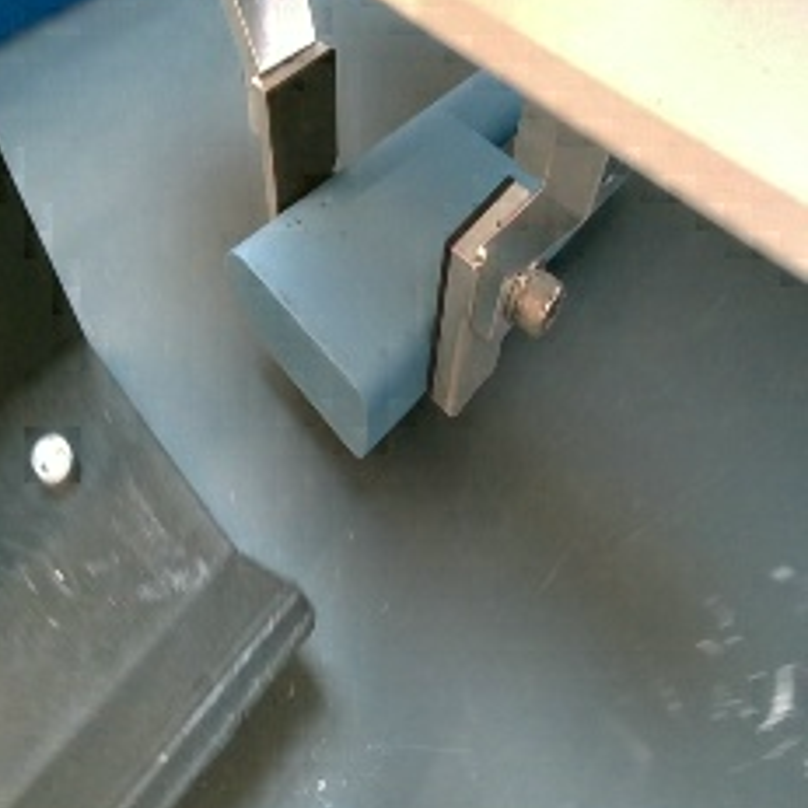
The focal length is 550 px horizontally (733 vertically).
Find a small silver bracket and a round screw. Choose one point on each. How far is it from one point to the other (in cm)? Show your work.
Small silver bracket: at (494, 278), depth ≈ 10.8 cm
Round screw: at (50, 459), depth ≈ 13.6 cm
Difference in the image plane ≈ 10.7 cm
Depth difference = 13.6 − 10.8 = 2.8 cm
Distance = √(difference in the image plane² + depth difference²) = √(10.7² + 2.8²) = 11.1 cm
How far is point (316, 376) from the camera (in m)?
0.129
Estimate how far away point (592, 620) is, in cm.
13.2
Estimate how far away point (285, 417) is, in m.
0.157
